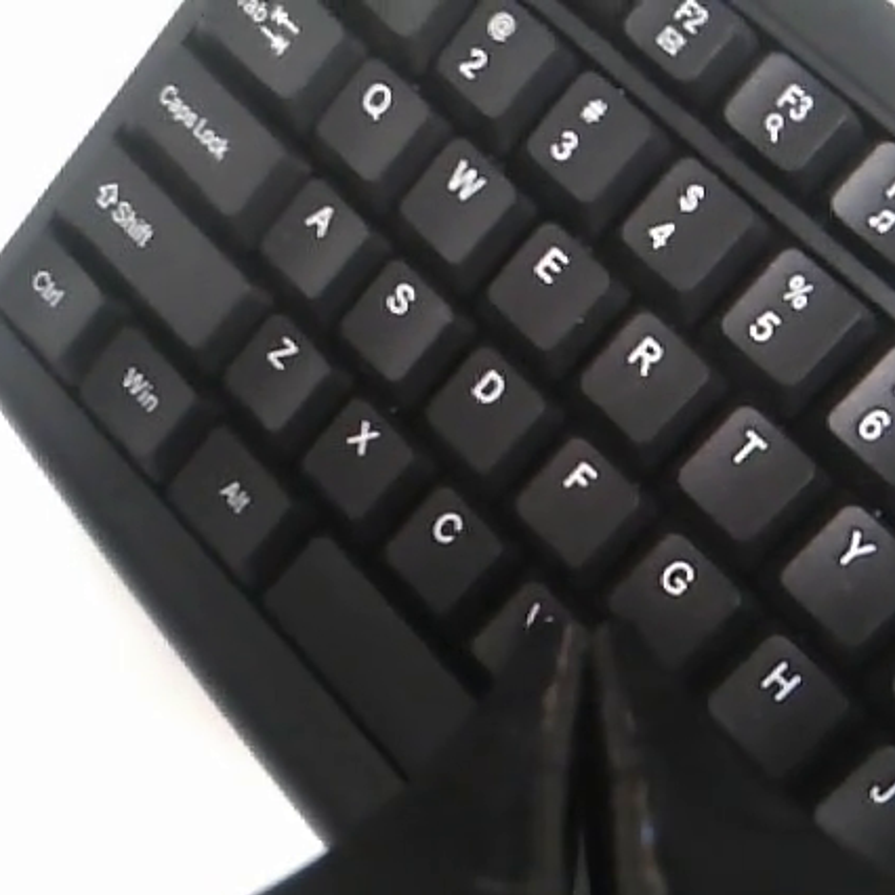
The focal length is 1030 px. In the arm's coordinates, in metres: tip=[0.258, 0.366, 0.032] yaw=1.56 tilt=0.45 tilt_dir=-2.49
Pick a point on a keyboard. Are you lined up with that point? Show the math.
Keyboard: pixel (421, 326)
Spot straight below the gripper: (630, 705)
Error right in the picture: about -0.034 m
Error up in the picture: about 0.054 m
Picture right, in the arm's axes = (cos(yaw), sin(yaw)) = (cos(1.56), sin(1.56)) = (0.011, 1.000)
Picture up, in the arm's axes = (-sin(yaw), cos(yaw)) = (-1.000, 0.011)
Move = error right * picture right + error up * picture up = -0.034 * (0.011, 1.000) + 0.054 * (-1.000, 0.011) = (-0.054, -0.033) m
Goal = tip + move = (0.258, 0.366) + (-0.054, -0.033) = (0.204, 0.333) m
Distance to move = sqrt((-0.054)^2 + (-0.033)^2) = 0.063 m
Lined up (within 0.02 m)? 0.063 >= 0.02, so no
